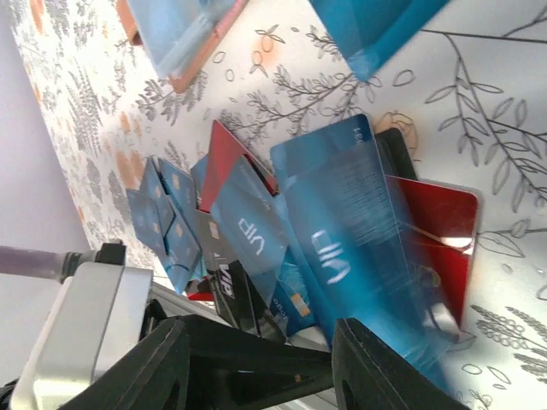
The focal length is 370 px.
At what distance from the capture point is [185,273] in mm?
294

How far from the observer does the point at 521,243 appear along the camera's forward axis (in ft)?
0.329

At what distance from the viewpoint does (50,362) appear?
0.301 feet

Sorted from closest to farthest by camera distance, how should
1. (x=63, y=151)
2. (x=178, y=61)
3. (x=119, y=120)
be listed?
(x=178, y=61) → (x=119, y=120) → (x=63, y=151)

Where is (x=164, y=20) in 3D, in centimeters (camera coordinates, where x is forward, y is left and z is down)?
(17.5, 5.3, -9.0)

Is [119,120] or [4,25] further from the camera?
[4,25]

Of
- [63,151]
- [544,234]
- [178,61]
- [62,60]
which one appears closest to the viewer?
[544,234]

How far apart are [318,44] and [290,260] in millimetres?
94

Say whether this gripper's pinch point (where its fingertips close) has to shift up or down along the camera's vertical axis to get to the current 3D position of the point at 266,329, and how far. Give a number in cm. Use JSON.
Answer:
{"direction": "down", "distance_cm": 3.9}

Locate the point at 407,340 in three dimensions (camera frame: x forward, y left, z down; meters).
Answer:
(0.124, -0.045, 0.046)

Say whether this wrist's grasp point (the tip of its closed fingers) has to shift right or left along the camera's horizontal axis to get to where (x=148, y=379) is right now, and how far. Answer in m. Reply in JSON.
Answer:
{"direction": "left", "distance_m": 0.020}

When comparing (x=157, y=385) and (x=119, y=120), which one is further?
(x=119, y=120)

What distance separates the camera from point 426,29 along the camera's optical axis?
101mm

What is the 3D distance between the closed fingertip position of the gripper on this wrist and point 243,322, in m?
0.154

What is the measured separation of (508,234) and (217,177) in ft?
0.473

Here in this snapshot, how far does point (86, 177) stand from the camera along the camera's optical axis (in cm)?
48.7

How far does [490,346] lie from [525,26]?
9.1 cm

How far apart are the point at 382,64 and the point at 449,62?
0.021 m

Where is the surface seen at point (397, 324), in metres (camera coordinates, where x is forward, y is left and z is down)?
(0.125, -0.042, 0.040)

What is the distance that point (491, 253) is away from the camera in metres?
0.107

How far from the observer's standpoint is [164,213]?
288 mm

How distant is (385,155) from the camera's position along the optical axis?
0.122 meters

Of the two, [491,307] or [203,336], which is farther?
[203,336]

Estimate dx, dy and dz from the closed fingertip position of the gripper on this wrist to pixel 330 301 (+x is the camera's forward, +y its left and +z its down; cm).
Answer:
(4.9, -2.4, 0.3)

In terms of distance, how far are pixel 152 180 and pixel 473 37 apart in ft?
0.808

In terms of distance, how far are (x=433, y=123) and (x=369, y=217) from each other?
3.6 centimetres

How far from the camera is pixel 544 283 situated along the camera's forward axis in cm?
9.9
